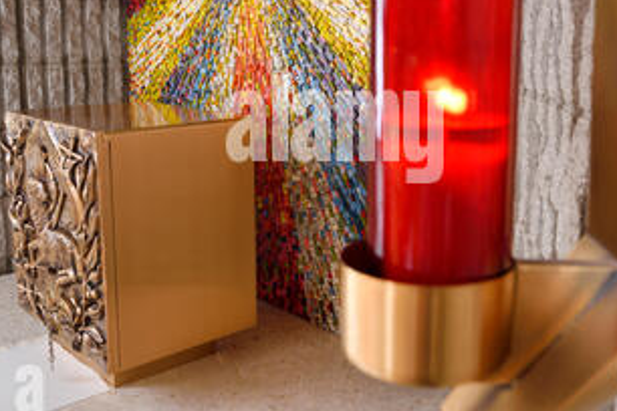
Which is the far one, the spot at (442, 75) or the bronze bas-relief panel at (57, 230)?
bronze bas-relief panel at (57, 230)
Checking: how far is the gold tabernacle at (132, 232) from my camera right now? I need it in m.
0.968
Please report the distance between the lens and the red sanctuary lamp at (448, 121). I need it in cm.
48.9
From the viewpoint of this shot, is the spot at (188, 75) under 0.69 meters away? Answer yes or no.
no
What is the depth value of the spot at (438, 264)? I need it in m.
0.495
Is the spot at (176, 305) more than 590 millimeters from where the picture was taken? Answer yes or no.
yes
